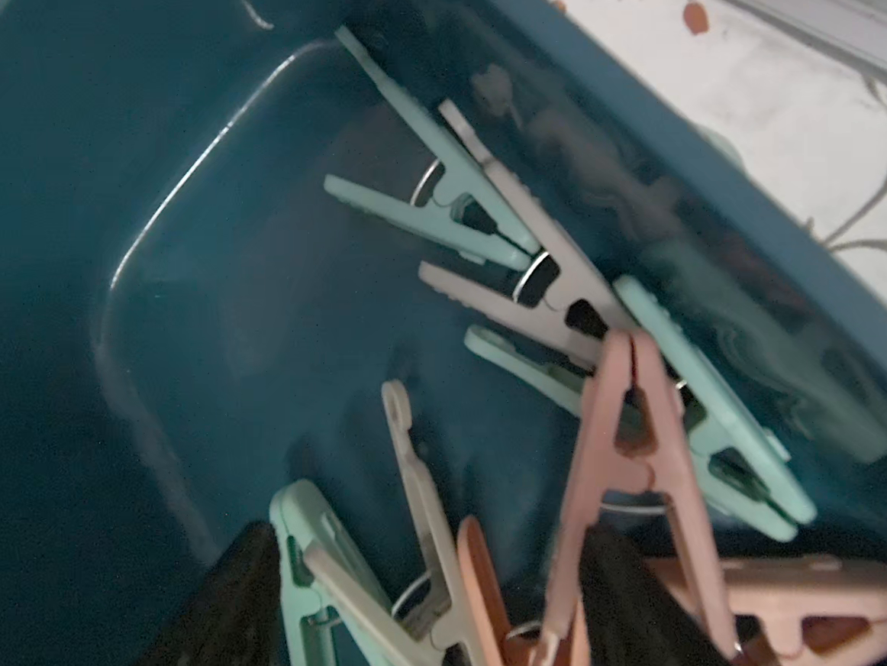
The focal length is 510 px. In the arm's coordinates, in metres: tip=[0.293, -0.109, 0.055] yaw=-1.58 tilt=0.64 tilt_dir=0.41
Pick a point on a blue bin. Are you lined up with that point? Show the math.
Blue bin: pixel (22, 211)
Going straight down, the gripper lands at: (478, 488)
Offset right in the image ≈ -0.115 m
Offset up in the image ≈ 0.067 m
Image right, in the arm's axes = (cos(yaw), sin(yaw)) = (cos(-1.58), sin(-1.58)) = (-0.009, -1.000)
Image up, in the arm's axes = (-sin(yaw), cos(yaw)) = (1.000, -0.009)
Move = offset right * image right + offset up * image up = -0.115 * (-0.009, -1.000) + 0.067 * (1.000, -0.009) = (0.068, 0.114) m
Target = tip + move = (0.293, -0.109) + (0.068, 0.114) = (0.361, 0.005) m
Length of the move = sqrt(0.068^2 + 0.114^2) = 0.133 m
Lined up (within 0.02 m)? 0.133 >= 0.02, so no
